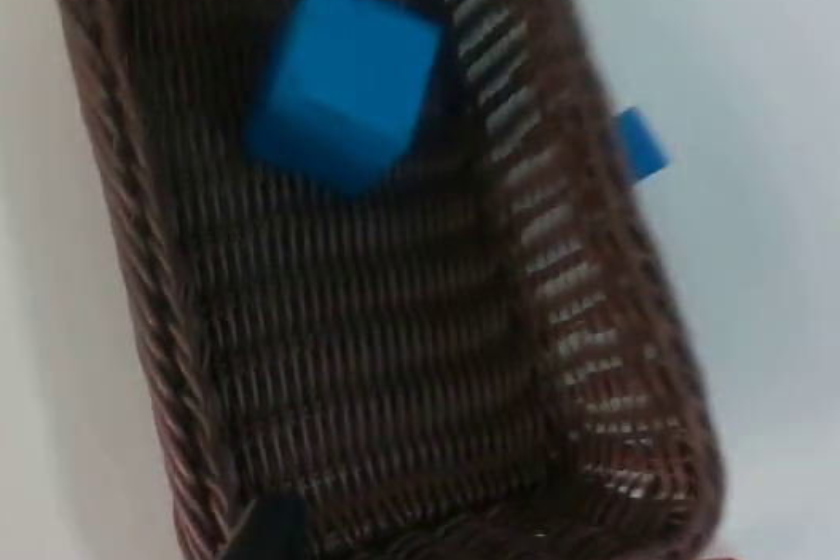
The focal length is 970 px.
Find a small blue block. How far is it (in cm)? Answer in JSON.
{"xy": [646, 158], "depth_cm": 41.6}
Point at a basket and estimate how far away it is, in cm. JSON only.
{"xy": [445, 356], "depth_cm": 38.5}
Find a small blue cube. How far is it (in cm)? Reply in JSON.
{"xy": [338, 106], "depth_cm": 32.5}
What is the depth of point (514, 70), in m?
0.387
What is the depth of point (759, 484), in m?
0.426
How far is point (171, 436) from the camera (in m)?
0.281
